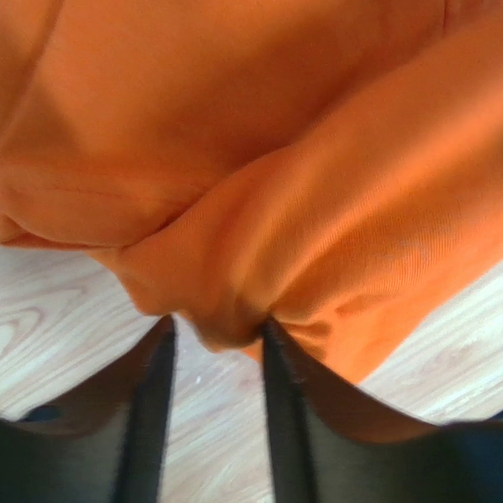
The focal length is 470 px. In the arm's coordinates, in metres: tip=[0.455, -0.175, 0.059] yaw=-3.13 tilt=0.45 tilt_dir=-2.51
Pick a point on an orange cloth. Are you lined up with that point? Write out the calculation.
Orange cloth: pixel (297, 156)
Going straight down, the gripper lands at: (217, 320)
Offset right in the image: about 0.028 m
Offset up in the image: about 0.049 m
Image right, in the arm's axes = (cos(yaw), sin(yaw)) = (cos(-3.13), sin(-3.13)) = (-1.000, -0.012)
Image up, in the arm's axes = (-sin(yaw), cos(yaw)) = (0.012, -1.000)
Move = offset right * image right + offset up * image up = 0.028 * (-1.000, -0.012) + 0.049 * (0.012, -1.000) = (-0.027, -0.049) m
Target = tip + move = (0.455, -0.175) + (-0.027, -0.049) = (0.428, -0.224) m
Distance to move = sqrt((-0.027)^2 + (-0.049)^2) = 0.056 m
Lined up (within 0.02 m)? 0.056 >= 0.02, so no
